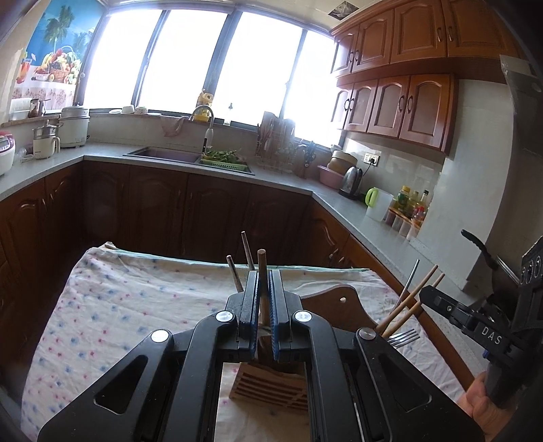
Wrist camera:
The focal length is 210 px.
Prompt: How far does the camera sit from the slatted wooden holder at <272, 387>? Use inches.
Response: 6.5 in

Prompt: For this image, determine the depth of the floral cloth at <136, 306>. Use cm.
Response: 28.6 cm

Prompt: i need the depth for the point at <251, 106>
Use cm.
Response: 159.0 cm

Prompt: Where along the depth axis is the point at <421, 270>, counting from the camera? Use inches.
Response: 22.4 in

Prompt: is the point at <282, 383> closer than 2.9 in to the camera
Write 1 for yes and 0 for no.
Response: 0

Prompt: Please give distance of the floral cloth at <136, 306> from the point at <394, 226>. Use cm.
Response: 113.1 cm

